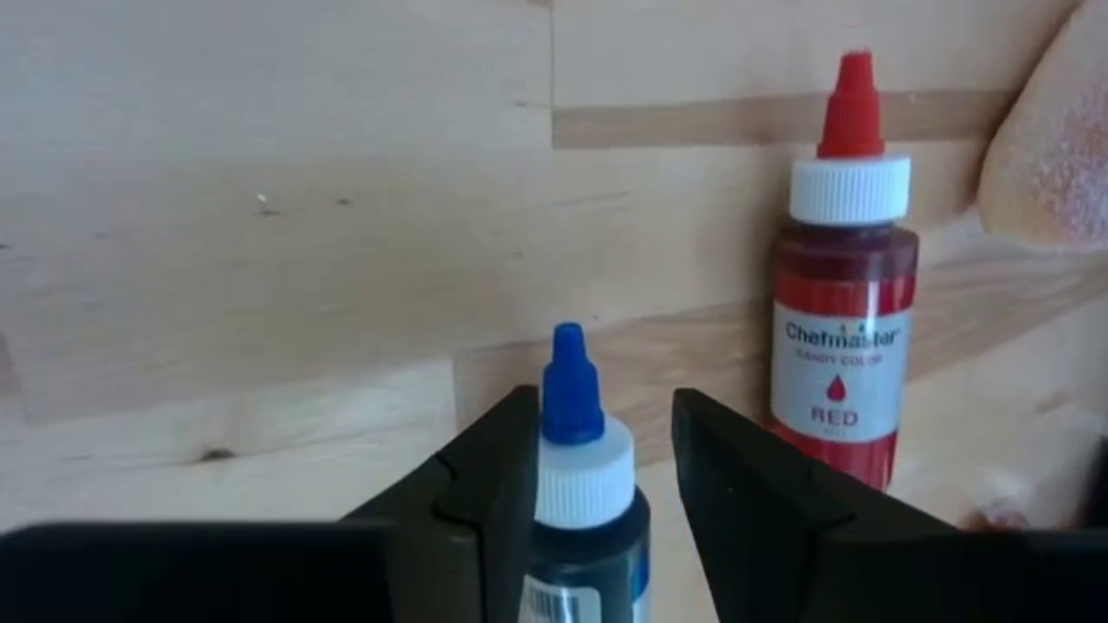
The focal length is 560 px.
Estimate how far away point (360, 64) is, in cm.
10.2
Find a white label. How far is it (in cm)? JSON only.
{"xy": [840, 355], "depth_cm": 14.6}
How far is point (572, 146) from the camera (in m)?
0.126
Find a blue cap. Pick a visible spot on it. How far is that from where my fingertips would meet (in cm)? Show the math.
Where the fingertips would meet: pixel (609, 410), depth ≈ 10.9 cm
Blue cap: pixel (572, 383), depth ≈ 11.6 cm
Ahead = object depth − fingertip depth = 11.6 − 10.9 = 0.7 cm
Right of the fingertips ≈ -0.7 cm
Down from the fingertips ≈ -0.4 cm
Straight-line distance = √(ahead² + right² + down²) = √(0.7² + (-0.7)² + (-0.4)²) = 1.1 cm
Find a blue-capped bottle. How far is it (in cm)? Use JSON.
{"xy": [586, 582], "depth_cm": 11.6}
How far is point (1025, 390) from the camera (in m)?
0.270
